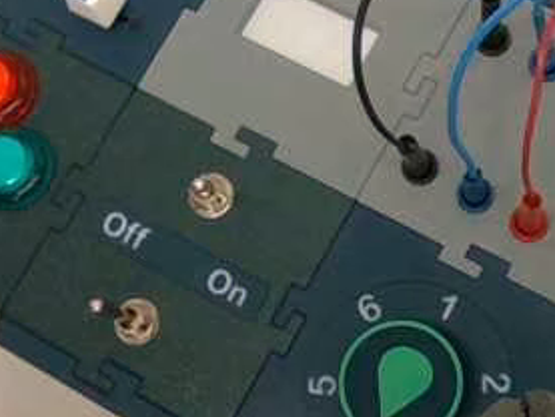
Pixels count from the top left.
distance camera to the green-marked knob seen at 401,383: 27 centimetres
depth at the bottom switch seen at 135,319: 33 centimetres
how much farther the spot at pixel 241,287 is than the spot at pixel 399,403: 5 centimetres
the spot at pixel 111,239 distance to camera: 34 centimetres
